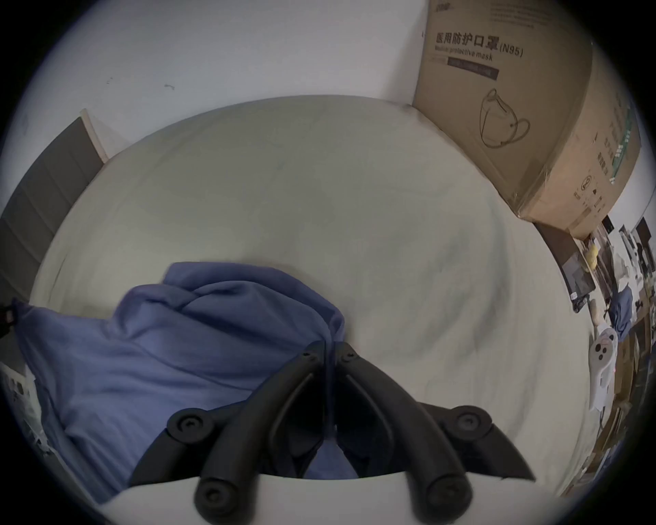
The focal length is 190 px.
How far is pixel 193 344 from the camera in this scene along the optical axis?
109mm

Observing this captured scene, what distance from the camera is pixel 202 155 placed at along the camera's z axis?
0.261 m

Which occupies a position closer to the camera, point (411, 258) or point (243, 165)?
point (411, 258)

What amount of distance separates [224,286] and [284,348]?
0.206ft

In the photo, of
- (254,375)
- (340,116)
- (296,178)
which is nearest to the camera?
(254,375)

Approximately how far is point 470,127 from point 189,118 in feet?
2.933

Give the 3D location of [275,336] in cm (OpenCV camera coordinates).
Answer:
(-3.5, 4.9, 12.1)

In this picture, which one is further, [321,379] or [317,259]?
[317,259]

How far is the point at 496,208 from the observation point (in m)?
0.213

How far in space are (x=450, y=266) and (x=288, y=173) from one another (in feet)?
0.670

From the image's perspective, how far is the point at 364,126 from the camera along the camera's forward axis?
0.322m

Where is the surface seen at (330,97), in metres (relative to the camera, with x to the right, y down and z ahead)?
(0.008, -0.530, 0.479)

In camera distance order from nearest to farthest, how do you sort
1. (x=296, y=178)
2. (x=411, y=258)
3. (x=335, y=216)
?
(x=411, y=258) < (x=335, y=216) < (x=296, y=178)

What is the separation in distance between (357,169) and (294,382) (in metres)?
0.236

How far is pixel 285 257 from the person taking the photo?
0.156m

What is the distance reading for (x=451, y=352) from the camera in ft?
0.382

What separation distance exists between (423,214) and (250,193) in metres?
0.191

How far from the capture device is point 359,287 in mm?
144

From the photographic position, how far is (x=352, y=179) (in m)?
0.215

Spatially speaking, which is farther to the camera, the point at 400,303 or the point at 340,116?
the point at 340,116

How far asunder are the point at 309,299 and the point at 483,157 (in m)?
0.436

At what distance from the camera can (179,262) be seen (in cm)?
14.3

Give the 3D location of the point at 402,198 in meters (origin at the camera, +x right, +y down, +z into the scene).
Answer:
(0.085, -0.073, 0.201)
